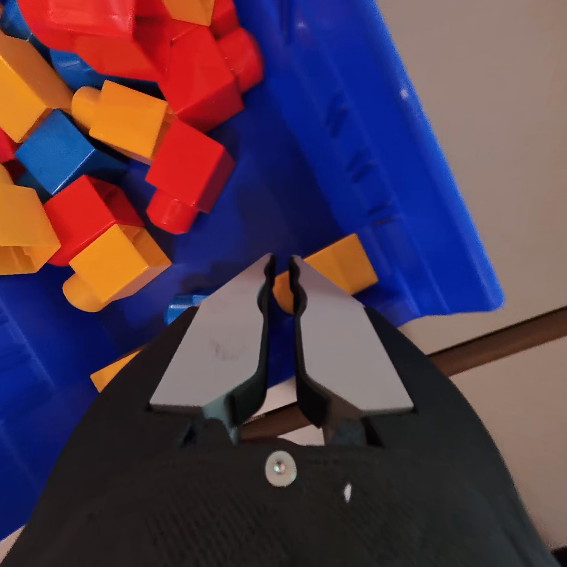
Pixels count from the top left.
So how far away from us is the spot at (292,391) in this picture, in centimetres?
Somewhere near 19.8 centimetres.
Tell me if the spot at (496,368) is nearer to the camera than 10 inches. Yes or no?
yes
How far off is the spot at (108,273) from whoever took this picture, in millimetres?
Somewhere near 157 millimetres.
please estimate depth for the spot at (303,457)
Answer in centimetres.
It's about 5.1 centimetres away.
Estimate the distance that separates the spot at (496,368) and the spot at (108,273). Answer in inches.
Best guess: 10.4 inches.
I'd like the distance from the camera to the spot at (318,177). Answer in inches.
Close to 6.8 inches.
